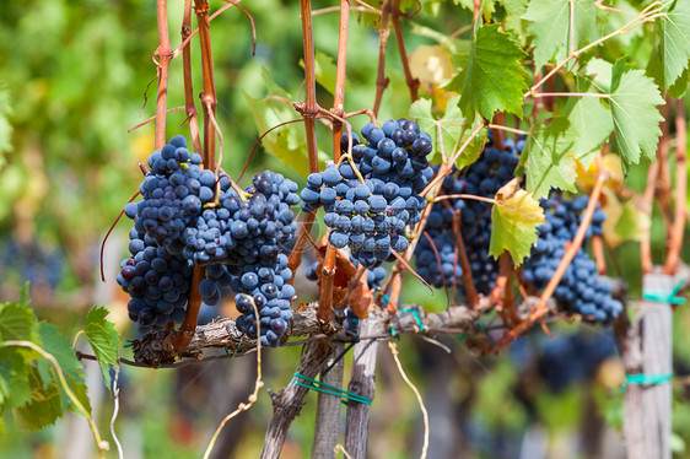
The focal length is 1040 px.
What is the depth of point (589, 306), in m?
1.077
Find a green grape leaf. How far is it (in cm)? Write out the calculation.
Position in the image: (635, 114)
Endpoints: (624, 58), (639, 161)
Apparent size = √((639 − 624)² + (161 − 58)²) = 104 px
Physical size ≈ 8.6 cm
Distance = focal length × physical size ÷ apparent size = 1040 × 8.6 ÷ 104 = 86.0 cm
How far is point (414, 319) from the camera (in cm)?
94.2
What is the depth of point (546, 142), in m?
0.883
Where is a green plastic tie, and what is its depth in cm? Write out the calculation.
Position in the image: (329, 389)
Endpoints: (292, 378), (370, 403)
Apparent size = √((370 − 292)² + (403 − 378)²) = 82 px
Physical size ≈ 6.7 cm
Distance = focal length × physical size ÷ apparent size = 1040 × 6.7 ÷ 82 = 85.0 cm
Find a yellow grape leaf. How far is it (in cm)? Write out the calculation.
Position in the image: (515, 222)
Endpoints: (513, 262), (517, 178)
Apparent size = √((517 − 513)² + (262 − 178)²) = 84 px
Physical size ≈ 7.0 cm
Distance = focal length × physical size ÷ apparent size = 1040 × 7.0 ÷ 84 = 86.7 cm
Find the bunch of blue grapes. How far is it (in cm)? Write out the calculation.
Position in the image: (219, 235)
Endpoints: (150, 166), (290, 313)
Apparent size = √((290 − 150)² + (313 − 166)²) = 203 px
Physical size ≈ 14.4 cm
Distance = focal length × physical size ÷ apparent size = 1040 × 14.4 ÷ 203 = 73.8 cm
